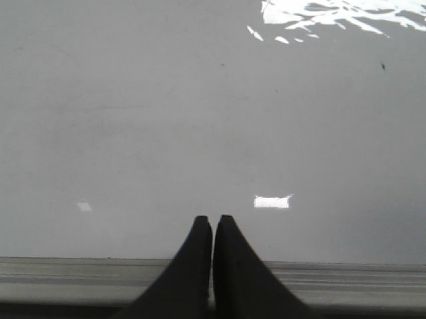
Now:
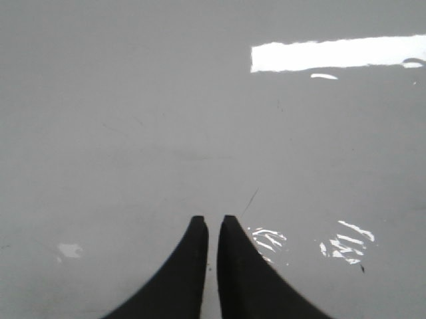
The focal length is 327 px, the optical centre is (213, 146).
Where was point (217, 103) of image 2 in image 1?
out of view
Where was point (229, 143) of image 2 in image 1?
out of view
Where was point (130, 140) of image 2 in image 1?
out of view
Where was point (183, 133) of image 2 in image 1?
out of view
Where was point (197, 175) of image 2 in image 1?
out of view
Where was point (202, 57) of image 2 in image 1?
out of view
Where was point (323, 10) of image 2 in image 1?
out of view
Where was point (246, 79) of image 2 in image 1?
out of view
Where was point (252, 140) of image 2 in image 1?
out of view
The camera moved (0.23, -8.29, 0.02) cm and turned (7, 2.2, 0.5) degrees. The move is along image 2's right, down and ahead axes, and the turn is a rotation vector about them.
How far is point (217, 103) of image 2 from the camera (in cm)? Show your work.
Match in image 1: out of view, so can't triangulate
Depth ~ 18.7 cm
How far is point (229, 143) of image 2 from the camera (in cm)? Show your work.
Match in image 1: out of view, so can't triangulate
Depth ~ 18.2 cm
